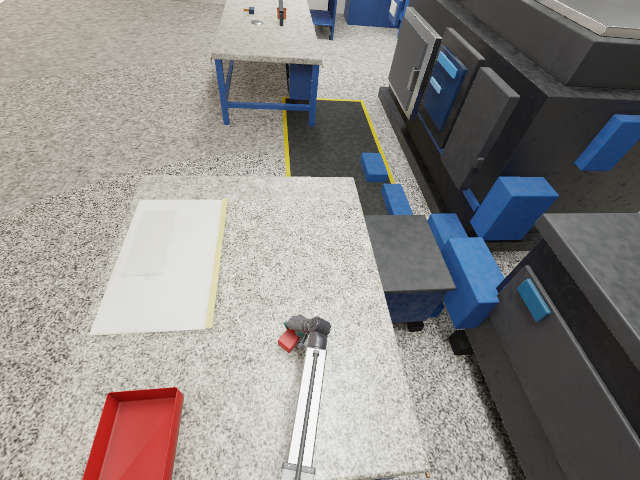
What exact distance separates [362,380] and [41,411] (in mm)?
1951

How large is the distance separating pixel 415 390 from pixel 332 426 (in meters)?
1.155

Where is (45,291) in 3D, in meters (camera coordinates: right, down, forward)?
(-2.042, 0.383, 2.406)

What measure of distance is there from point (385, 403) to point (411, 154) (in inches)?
122.34

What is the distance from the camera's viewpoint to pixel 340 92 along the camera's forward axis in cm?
497.1

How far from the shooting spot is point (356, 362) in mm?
1418

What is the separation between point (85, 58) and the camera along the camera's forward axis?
491.9cm

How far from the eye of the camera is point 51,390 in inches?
78.27

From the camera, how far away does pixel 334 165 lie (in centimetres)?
372.2

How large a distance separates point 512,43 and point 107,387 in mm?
3460

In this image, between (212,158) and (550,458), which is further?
(212,158)

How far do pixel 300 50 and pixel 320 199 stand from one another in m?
2.498

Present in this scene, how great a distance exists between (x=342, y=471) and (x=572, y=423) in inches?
42.05

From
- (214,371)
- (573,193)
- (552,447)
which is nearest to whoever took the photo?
(214,371)

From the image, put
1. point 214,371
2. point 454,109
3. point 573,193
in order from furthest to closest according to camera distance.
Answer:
point 573,193, point 454,109, point 214,371

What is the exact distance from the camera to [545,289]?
158.2 cm

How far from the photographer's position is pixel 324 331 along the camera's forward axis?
1.225 m

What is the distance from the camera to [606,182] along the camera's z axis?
265.6 centimetres

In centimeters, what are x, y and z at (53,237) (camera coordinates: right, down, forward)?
(-224.8, -2.1, 272.8)

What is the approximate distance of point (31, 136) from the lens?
357.7 cm

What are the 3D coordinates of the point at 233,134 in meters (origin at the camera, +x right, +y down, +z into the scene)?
(-1.061, -1.294, 3.966)

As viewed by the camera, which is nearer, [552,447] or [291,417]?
[291,417]
